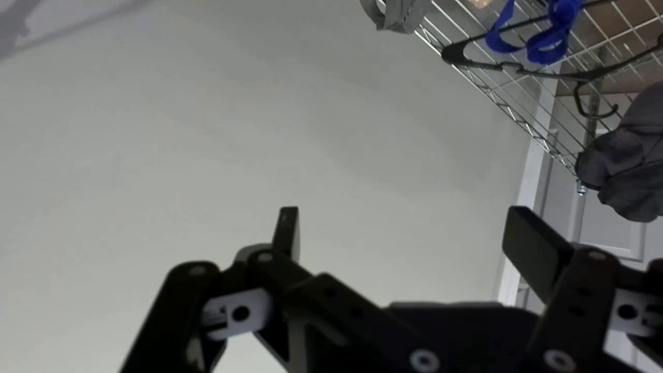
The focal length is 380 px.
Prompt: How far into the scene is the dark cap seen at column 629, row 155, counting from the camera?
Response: 26.1 inches.

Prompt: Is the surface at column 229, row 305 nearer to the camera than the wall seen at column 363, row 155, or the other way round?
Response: The surface at column 229, row 305.

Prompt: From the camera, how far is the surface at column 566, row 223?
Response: 63.3 inches.

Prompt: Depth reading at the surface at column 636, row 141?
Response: 25.5 inches.

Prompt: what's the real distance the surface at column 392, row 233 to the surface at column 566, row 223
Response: 44.7 inches.

